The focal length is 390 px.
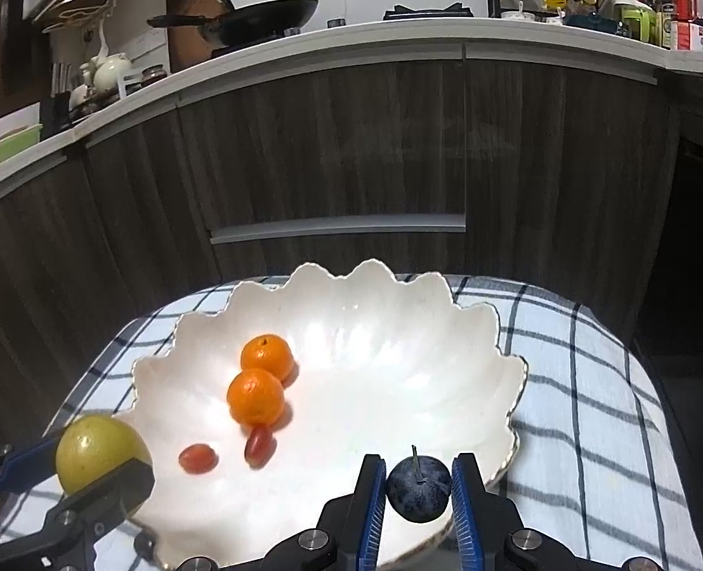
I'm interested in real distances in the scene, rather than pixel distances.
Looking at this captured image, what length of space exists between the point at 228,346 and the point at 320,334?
84 millimetres

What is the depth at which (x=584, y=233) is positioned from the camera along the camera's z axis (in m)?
0.68

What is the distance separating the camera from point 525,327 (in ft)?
1.10

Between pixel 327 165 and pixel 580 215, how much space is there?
0.50m

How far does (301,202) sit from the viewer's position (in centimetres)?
80.7

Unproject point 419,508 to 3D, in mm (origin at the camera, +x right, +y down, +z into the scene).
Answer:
(18, 62, 95)

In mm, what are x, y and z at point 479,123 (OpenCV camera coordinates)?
(212, -299, 634)

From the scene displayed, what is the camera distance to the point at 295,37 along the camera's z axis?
60.2cm

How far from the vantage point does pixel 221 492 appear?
23.5cm

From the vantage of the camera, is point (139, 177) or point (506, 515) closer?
point (506, 515)

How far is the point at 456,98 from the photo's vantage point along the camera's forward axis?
2.042ft

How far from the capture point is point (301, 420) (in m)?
0.28

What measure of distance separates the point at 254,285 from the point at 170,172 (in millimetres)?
644

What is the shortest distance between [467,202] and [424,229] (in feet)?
0.34

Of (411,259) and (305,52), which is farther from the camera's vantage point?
(411,259)

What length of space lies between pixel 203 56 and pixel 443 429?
1.44 metres

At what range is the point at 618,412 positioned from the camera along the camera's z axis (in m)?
0.23

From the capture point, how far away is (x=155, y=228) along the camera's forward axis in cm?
92.2

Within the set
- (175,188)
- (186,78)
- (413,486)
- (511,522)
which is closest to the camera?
(511,522)

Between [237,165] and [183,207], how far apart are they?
0.19m

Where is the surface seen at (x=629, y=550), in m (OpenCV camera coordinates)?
(0.154, 0.145, 0.140)

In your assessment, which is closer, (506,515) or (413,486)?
(506,515)

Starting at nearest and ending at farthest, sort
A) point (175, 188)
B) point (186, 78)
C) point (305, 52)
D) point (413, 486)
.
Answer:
point (413, 486)
point (305, 52)
point (186, 78)
point (175, 188)
